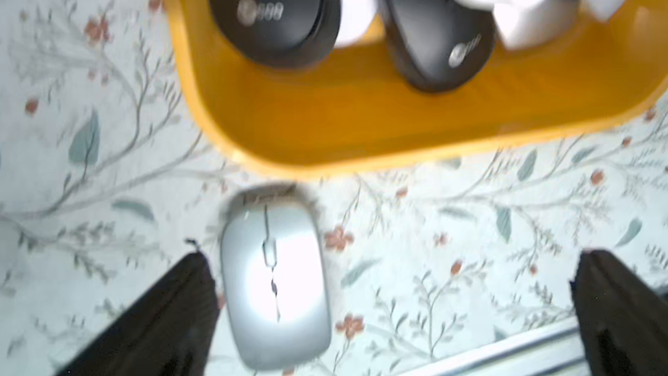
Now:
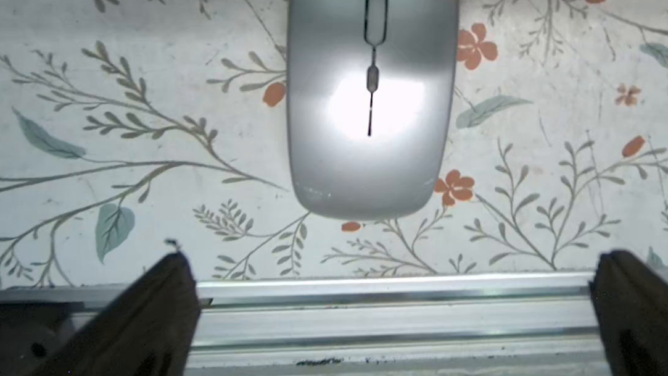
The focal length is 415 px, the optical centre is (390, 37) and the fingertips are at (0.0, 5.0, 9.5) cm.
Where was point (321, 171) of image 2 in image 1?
[257, 344]
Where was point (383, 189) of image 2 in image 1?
[301, 343]
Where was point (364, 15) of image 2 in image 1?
[262, 251]
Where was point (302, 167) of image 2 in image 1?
[243, 343]
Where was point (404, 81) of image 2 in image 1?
[293, 282]
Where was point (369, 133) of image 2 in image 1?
[279, 318]
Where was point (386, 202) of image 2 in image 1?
[305, 350]
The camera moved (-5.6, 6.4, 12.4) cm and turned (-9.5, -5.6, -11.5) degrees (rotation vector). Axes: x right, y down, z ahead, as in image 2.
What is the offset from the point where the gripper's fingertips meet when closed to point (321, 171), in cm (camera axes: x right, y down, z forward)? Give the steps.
Match in image 1: (257, 344)
Lens distortion: small
With the camera's turn undone = (257, 344) rotated by (9.5, 5.6, 11.5) degrees = (266, 218)
Parallax in x = 266 − 321 = -55 px
Pixels from centre = 266 − 390 = -124 px
Depth = (focal length × move right − pixels from centre × move ahead) / parallax = (415 × (-5.6) − (-124) × 12.4) / (-55) = (-2324 − (-1537.6)) / (-55) = -786.4 / (-55) = 14.3 cm
Right of the camera ≈ -2.4 cm
Down from the camera ≈ 4.3 cm
Offset = (right, down, depth) − fingertips = (-2.4, 4.3, 14.3) − (0.0, 5.0, 9.5) = (-2.4, -0.7, 4.8) cm
Is that point where the fingertips would close? no
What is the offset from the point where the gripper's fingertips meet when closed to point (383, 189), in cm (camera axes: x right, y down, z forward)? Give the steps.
Match in image 1: (301, 343)
Lens distortion: small
With the camera's turn undone = (301, 343) rotated by (9.5, 5.6, 11.5) degrees = (303, 226)
Parallax in x = 303 − 383 = -80 px
Pixels from centre = 303 − 390 = -87 px
Depth = (focal length × move right − pixels from centre × move ahead) / parallax = (415 × (-5.6) − (-87) × 12.4) / (-80) = (-2324 − (-1078.8)) / (-80) = -1245.2 / (-80) = 15.6 cm
Right of the camera ≈ -0.2 cm
Down from the camera ≈ 5.3 cm
Offset = (right, down, depth) − fingertips = (-0.2, 5.3, 15.6) − (0.0, 5.0, 9.5) = (-0.2, 0.3, 6.1) cm
Is that point where the fingertips would close? no
